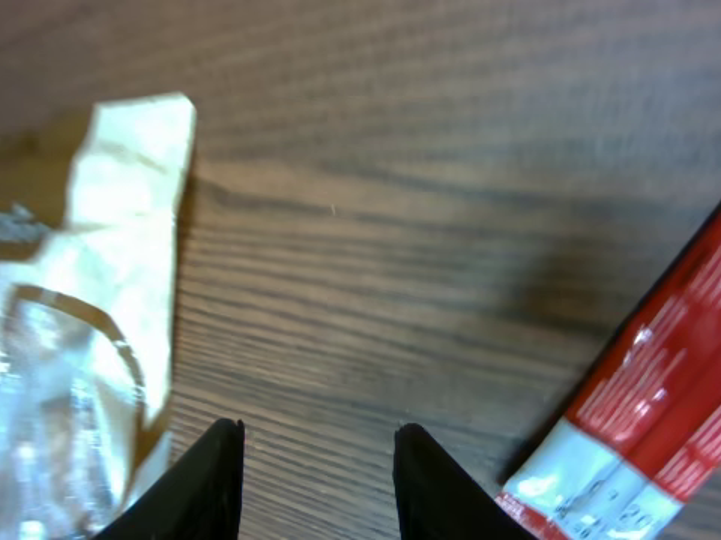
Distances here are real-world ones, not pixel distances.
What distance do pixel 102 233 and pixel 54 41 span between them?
0.304ft

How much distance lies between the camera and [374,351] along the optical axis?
14.7 cm

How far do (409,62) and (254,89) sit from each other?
0.05 metres

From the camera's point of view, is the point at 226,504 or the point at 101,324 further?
the point at 101,324

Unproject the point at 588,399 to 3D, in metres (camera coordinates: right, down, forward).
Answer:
(0.056, 0.032, 0.125)

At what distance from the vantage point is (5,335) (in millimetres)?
174

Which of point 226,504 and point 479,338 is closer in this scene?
point 226,504

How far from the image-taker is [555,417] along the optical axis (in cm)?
13.1

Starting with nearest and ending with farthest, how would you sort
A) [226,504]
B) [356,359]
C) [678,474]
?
[226,504] < [678,474] < [356,359]

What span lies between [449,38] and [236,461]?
0.386 feet

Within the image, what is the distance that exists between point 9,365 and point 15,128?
10.1 centimetres

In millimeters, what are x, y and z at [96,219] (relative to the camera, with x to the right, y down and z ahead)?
(-91, -17, 161)

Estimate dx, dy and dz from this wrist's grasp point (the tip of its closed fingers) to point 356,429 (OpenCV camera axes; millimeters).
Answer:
(6, 15, 57)

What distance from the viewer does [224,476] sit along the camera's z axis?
7.8 centimetres

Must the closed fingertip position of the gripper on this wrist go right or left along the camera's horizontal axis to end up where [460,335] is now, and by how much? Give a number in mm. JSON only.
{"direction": "right", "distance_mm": 35}

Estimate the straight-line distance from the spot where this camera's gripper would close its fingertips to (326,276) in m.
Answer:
0.07

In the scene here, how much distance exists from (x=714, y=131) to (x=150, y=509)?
134 mm

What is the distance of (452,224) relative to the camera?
0.448 ft

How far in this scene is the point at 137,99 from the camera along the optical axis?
17.3 cm

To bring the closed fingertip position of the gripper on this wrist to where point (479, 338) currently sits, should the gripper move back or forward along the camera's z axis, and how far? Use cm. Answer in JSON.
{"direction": "forward", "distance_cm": 4.1}

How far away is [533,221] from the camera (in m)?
0.13

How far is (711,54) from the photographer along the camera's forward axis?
114mm

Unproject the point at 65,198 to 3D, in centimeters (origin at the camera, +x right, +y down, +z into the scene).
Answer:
(-10.6, -2.6, 16.7)

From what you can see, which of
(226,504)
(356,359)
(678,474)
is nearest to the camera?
(226,504)

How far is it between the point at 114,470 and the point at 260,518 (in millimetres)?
54

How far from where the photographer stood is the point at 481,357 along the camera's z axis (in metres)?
0.14

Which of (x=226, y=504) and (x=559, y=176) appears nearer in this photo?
(x=226, y=504)
